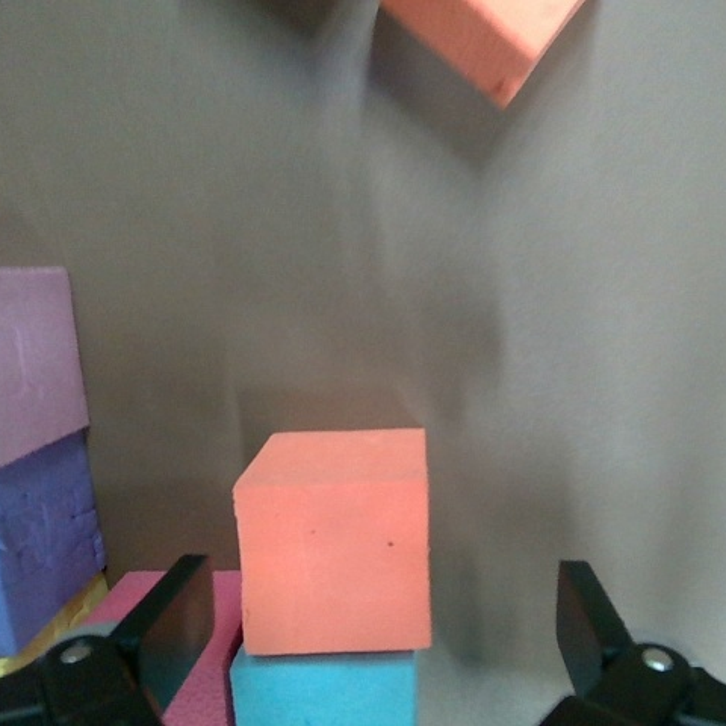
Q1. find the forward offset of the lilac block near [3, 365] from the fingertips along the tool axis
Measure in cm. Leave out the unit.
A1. 2.9

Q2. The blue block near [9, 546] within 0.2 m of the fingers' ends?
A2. yes

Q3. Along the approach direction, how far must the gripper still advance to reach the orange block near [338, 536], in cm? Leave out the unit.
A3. 1.7

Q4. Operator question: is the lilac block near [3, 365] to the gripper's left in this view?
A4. yes

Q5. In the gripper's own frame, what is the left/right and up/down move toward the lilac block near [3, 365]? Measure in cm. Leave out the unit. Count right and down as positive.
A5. [-12.6, -6.1]

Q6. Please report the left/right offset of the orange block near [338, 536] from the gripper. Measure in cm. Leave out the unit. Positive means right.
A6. -1.6

